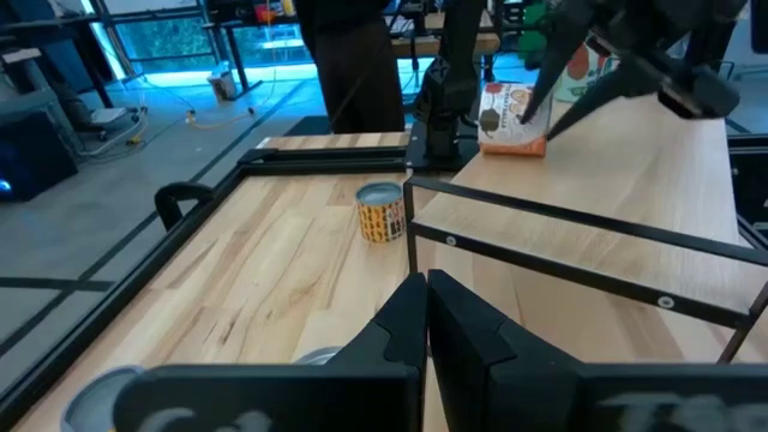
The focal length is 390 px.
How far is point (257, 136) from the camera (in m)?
3.02
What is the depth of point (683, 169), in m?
0.32
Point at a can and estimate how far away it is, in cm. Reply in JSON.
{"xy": [379, 196], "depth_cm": 50.0}
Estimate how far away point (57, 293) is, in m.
1.70
